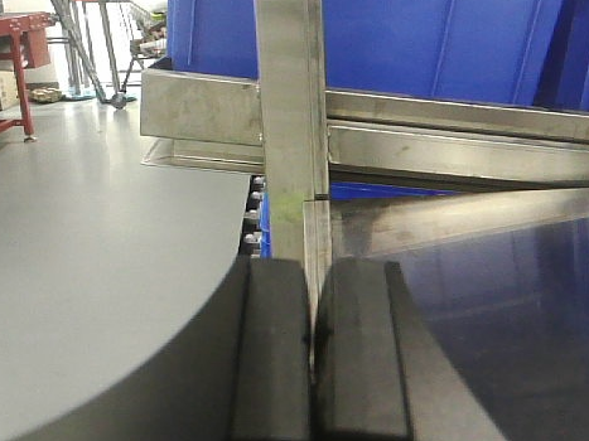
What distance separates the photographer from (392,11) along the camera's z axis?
0.679 m

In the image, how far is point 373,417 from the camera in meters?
0.076

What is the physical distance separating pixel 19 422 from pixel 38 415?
0.131 ft

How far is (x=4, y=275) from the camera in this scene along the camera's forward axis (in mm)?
1975

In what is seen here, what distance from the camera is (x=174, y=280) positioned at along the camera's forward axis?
1.900 meters

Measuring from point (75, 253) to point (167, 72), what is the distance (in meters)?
1.609

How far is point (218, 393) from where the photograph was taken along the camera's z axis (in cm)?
7.8

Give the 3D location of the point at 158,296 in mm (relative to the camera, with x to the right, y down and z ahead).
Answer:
(-387, 215, 1810)

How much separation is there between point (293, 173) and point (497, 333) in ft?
0.913

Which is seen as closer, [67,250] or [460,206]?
[460,206]

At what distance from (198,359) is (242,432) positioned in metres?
0.016

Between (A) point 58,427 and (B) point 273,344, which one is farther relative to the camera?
(B) point 273,344

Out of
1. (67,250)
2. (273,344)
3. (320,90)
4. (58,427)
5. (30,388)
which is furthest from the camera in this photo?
(67,250)

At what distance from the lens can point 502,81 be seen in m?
0.722

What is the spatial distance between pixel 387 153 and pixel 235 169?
0.516 feet

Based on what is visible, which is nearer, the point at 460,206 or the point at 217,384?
the point at 217,384

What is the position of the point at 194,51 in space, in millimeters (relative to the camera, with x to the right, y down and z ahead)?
(-111, -188, 681)

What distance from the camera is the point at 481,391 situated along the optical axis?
331mm

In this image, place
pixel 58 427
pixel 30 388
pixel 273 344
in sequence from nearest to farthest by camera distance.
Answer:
pixel 58 427
pixel 273 344
pixel 30 388

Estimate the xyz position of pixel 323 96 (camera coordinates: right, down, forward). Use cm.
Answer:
(2.7, -11.6, 57.8)

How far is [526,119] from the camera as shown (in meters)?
0.635

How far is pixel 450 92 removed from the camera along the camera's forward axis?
72.3 centimetres
